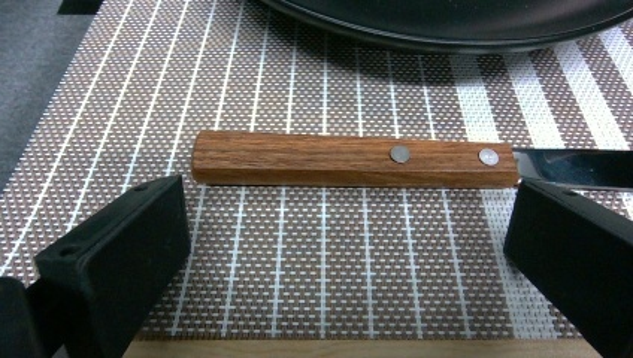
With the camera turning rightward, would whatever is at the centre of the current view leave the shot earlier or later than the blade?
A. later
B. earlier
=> B
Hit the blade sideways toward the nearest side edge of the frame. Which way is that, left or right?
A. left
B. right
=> B
